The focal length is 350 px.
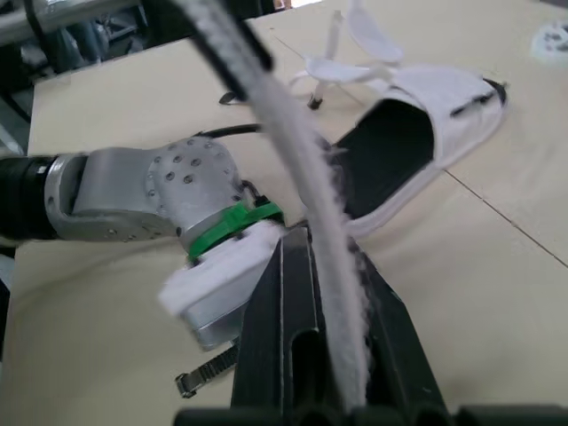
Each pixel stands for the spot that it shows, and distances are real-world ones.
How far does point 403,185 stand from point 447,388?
0.468ft

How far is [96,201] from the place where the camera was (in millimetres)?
200

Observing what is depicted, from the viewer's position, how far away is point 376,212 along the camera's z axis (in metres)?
0.256

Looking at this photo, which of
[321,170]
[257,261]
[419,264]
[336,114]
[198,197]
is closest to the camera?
[321,170]

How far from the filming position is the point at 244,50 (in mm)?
94

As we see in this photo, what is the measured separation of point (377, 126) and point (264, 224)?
0.629ft

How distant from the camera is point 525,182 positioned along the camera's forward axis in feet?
0.931

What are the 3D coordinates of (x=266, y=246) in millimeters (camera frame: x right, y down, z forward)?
(-10, 13, 153)

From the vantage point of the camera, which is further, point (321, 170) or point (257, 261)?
point (257, 261)

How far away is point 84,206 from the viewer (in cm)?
20.0

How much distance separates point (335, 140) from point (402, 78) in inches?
3.24

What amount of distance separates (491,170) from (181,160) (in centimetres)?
25.5

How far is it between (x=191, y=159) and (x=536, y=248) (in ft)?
0.785

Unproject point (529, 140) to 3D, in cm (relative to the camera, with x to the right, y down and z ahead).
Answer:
(22.1, -6.9, 31.6)

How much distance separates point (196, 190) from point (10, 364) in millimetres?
191

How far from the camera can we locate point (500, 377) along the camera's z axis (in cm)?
19.1

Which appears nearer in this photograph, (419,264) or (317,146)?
(317,146)

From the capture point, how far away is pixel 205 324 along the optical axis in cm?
14.1

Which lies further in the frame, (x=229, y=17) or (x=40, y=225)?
(x=40, y=225)

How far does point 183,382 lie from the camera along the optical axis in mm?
201

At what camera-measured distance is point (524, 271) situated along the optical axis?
9.08 inches

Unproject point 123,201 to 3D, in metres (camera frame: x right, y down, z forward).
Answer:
(-0.095, -0.008, 0.200)

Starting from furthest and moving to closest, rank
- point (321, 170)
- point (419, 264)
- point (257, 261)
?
point (419, 264)
point (257, 261)
point (321, 170)
